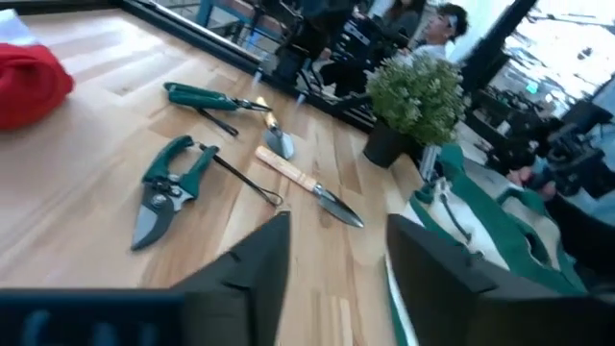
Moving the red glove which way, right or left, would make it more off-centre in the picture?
left
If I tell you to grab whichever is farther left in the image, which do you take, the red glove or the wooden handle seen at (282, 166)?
the red glove
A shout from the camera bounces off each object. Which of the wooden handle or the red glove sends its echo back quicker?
the red glove
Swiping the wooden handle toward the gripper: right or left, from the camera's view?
right
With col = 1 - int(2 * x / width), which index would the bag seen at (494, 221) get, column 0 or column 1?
column 0
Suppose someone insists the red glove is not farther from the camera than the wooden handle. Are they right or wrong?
right
